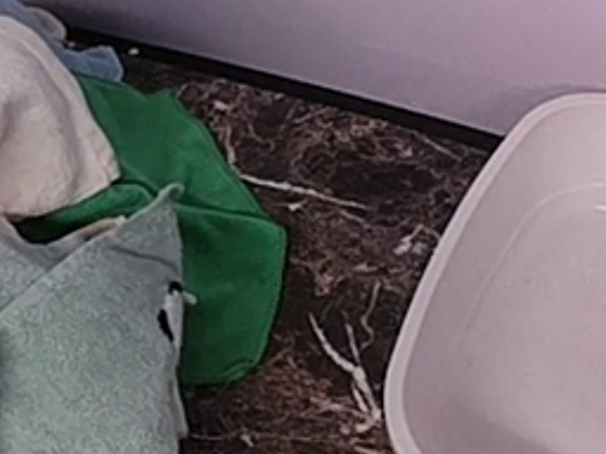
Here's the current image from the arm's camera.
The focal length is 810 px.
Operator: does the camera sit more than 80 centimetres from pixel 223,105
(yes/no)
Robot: no
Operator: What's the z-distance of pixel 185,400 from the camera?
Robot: 45 centimetres
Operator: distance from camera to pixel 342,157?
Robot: 56 centimetres
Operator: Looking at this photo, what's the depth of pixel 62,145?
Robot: 44 centimetres
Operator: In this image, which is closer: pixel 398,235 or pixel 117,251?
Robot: pixel 117,251
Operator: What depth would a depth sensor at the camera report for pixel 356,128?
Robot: 57 centimetres
